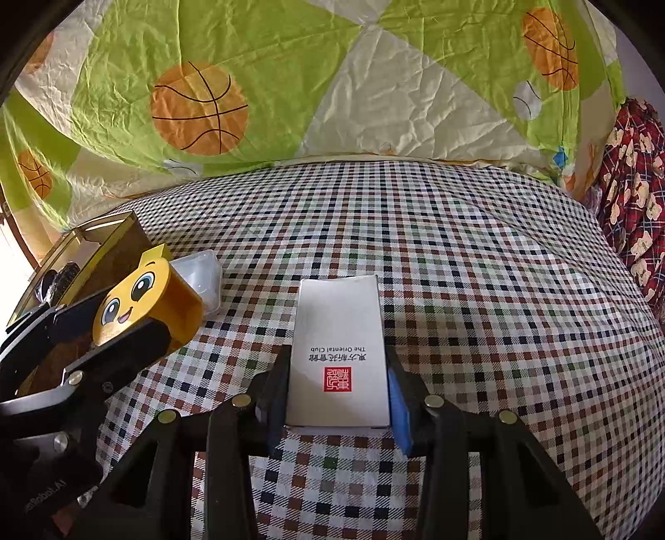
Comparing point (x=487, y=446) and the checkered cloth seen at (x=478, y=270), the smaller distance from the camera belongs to point (x=487, y=446).
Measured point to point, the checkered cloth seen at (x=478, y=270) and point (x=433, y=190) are 13 centimeters apart.
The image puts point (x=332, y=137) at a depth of 31 centimeters.
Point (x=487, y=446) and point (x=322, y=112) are 36 centimeters apart.
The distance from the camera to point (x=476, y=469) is 9 centimeters.
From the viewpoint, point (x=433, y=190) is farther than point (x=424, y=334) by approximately 12 centimeters.
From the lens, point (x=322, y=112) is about 28 centimeters away.
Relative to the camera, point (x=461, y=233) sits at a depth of 22 centimeters.
